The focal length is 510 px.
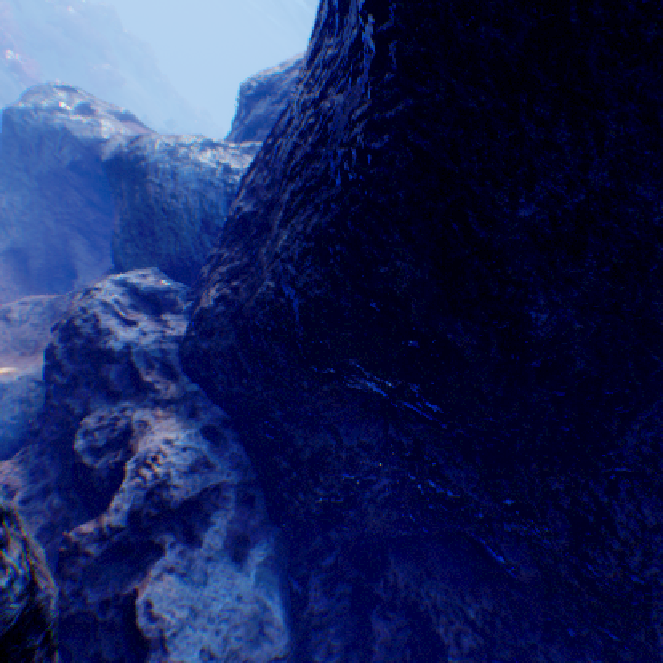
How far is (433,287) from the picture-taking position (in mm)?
2364

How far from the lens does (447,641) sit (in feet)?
12.0

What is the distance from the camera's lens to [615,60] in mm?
1570

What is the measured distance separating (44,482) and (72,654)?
1280mm

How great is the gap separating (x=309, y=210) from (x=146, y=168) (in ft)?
12.0

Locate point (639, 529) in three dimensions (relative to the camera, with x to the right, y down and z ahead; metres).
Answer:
(1.54, 0.98, 2.49)

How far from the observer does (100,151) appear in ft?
22.7

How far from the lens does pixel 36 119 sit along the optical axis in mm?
8064

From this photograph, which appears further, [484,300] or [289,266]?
[289,266]

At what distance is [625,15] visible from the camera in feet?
4.81

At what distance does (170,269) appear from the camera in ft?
17.5

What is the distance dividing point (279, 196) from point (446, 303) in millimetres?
1349

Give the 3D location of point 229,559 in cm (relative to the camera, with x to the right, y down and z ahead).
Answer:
(-62, 145, 359)

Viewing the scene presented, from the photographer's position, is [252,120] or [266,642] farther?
[252,120]

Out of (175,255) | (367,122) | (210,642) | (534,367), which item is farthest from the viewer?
(175,255)

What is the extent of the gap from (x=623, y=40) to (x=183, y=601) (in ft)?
11.4

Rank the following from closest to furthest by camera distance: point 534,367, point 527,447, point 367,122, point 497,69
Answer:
point 497,69 → point 367,122 → point 534,367 → point 527,447

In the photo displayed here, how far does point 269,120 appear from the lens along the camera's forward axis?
6.35 m

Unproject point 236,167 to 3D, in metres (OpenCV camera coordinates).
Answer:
(-0.99, -1.76, 5.46)

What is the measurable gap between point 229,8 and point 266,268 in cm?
8612

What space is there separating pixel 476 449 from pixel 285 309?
1.38 m

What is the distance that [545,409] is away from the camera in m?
2.53

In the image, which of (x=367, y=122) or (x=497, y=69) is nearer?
(x=497, y=69)
